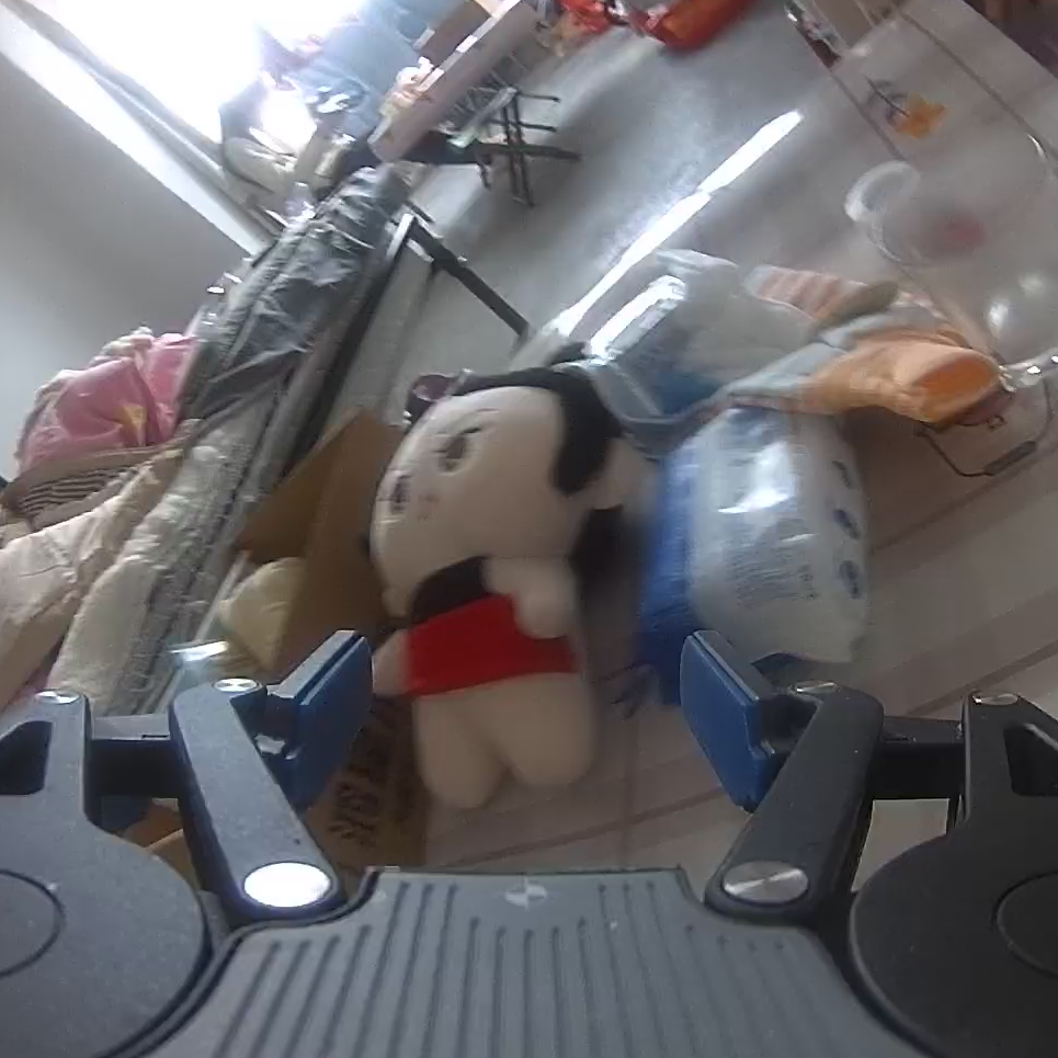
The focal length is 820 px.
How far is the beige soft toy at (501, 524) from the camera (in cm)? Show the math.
Physical span ~ 21.4 cm
Edges: (454, 805), (528, 370)
Apparent span = sqrt((528 - 454)**2 + (805 - 370)**2) = 441 px
Distance from the camera = focal length * physical span / apparent span = 820 * 21.4 / 441 = 39.8 cm
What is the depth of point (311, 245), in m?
1.396
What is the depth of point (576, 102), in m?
2.811
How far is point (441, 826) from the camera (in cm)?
37.8
